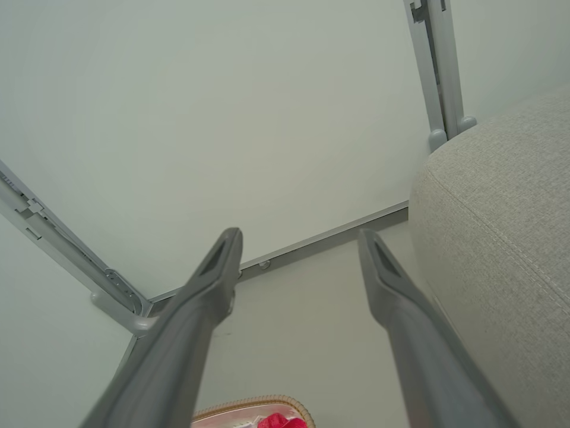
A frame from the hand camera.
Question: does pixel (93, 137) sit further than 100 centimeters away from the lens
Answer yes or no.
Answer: No

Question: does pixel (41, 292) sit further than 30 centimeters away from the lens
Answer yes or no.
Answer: Yes

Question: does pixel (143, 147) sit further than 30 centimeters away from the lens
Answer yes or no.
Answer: Yes

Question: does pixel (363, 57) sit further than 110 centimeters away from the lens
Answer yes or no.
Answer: No

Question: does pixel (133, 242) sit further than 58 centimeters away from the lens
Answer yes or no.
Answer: Yes

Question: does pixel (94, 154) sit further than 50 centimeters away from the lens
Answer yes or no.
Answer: Yes

